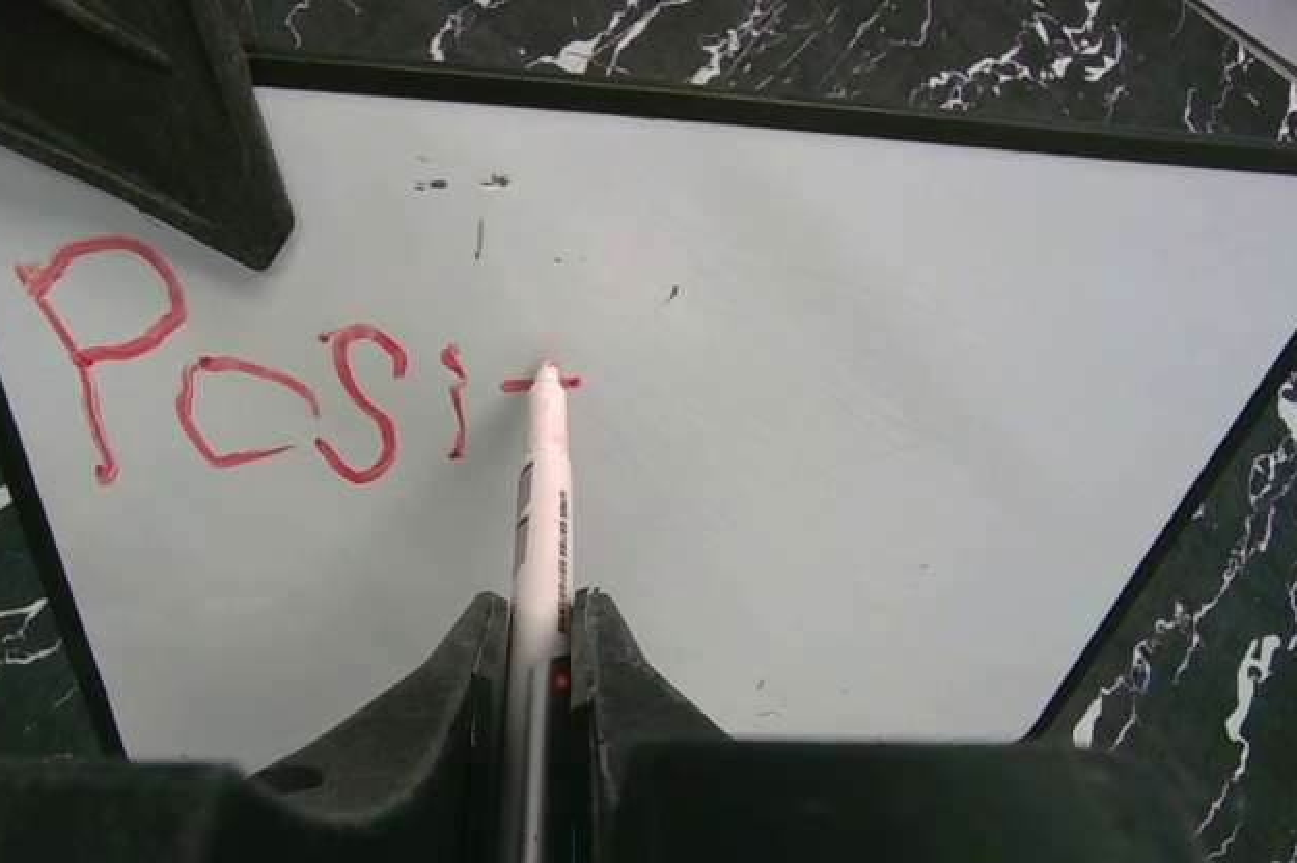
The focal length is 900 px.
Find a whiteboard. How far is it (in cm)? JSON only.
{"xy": [920, 347], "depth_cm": 20.5}
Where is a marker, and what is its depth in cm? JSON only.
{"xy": [540, 600], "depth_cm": 14.2}
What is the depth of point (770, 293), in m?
0.192
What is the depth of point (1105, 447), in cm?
22.9
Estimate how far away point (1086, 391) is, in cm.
21.8
